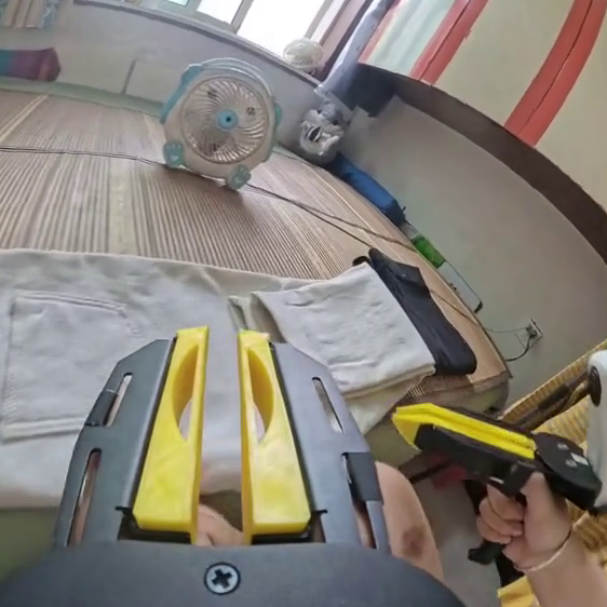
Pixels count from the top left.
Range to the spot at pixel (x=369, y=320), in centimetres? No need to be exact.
56 cm
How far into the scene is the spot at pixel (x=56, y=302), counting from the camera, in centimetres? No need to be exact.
26 cm
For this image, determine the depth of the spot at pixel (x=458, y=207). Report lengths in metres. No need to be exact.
1.69 m
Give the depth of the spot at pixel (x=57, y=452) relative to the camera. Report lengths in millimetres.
174 mm
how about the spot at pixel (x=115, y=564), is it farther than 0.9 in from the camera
Yep
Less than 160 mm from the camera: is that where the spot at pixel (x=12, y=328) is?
Nope
